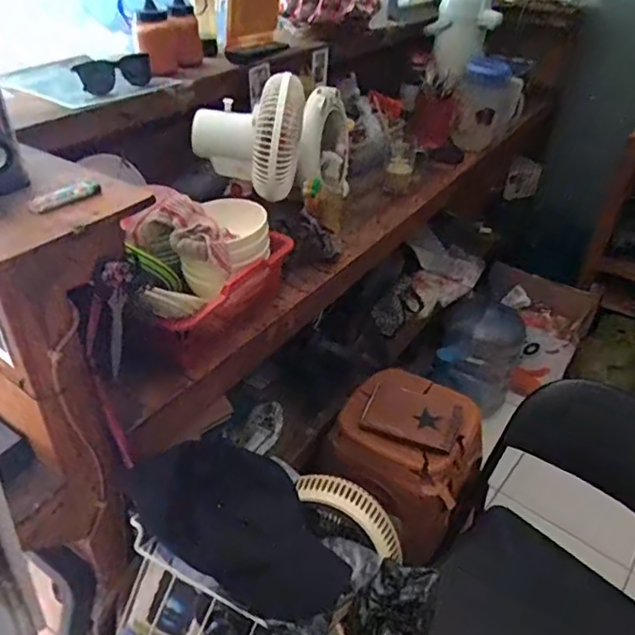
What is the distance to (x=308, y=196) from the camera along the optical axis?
1.163m

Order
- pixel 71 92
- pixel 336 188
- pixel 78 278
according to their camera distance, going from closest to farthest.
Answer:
1. pixel 78 278
2. pixel 71 92
3. pixel 336 188

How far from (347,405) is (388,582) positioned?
61.5cm

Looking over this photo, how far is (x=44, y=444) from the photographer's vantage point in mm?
649

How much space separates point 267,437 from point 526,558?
59.5 cm

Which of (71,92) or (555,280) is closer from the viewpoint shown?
(71,92)

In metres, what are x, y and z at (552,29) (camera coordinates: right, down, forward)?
(0.677, -0.830, 1.623)

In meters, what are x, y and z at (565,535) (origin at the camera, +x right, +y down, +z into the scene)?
(0.731, 0.644, 1.661)

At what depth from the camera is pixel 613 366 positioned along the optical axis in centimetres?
186.2

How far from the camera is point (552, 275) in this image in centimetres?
213.6

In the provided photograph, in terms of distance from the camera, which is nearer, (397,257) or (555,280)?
(397,257)

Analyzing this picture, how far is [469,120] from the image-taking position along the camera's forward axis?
159.3cm

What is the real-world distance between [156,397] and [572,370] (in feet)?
4.970

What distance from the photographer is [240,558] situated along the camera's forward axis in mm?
650

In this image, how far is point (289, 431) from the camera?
1227 millimetres

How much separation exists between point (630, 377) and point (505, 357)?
0.438m

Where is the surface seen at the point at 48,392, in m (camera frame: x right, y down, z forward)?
(-0.291, 0.081, 0.609)

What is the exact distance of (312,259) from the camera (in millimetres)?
1078

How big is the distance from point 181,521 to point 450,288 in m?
1.281

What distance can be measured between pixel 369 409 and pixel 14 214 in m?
0.862

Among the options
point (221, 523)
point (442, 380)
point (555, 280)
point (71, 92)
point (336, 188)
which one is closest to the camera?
point (221, 523)

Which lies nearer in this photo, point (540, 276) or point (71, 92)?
point (71, 92)

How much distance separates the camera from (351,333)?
1.536 m
